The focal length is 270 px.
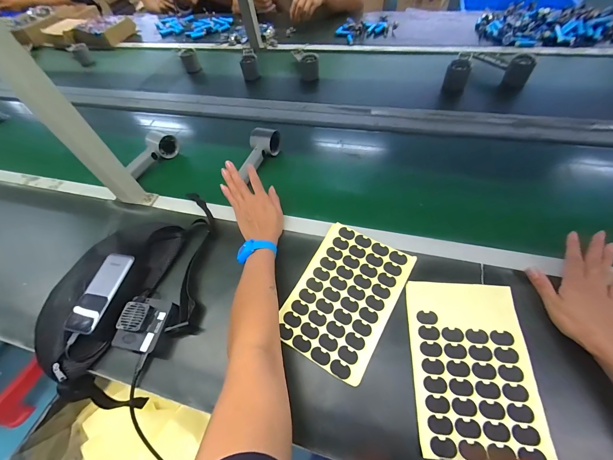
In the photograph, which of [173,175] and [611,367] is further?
[173,175]

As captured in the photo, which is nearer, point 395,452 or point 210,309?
point 395,452

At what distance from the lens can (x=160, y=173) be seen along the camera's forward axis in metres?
0.672

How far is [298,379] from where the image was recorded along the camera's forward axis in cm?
39.0

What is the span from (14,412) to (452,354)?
1.586 m

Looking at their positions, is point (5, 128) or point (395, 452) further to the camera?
point (5, 128)

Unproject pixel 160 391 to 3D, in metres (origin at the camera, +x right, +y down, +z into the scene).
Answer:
(-0.216, 0.239, 0.399)

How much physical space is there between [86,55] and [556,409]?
165.6 cm

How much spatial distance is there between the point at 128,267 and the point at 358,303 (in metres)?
0.385

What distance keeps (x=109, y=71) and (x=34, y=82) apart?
971 millimetres

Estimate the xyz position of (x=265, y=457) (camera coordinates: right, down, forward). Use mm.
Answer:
(-29, 159, 189)

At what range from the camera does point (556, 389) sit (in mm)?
346

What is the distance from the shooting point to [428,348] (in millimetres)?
383

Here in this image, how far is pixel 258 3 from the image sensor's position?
39.41 inches

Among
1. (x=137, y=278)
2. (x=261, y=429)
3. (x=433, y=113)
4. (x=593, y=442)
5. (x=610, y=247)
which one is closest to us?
(x=261, y=429)

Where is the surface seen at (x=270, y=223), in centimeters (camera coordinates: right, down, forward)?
(-6.2, -1.2, 47.1)

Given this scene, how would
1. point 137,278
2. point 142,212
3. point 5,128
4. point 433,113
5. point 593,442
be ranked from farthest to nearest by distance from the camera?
point 5,128 > point 433,113 > point 142,212 > point 137,278 > point 593,442

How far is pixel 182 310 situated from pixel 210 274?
8.1cm

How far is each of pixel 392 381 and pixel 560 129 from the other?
70.7 centimetres

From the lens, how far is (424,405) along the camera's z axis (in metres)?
0.350

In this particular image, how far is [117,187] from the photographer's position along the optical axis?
539 millimetres

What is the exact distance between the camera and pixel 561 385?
1.138ft

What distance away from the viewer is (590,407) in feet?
1.086
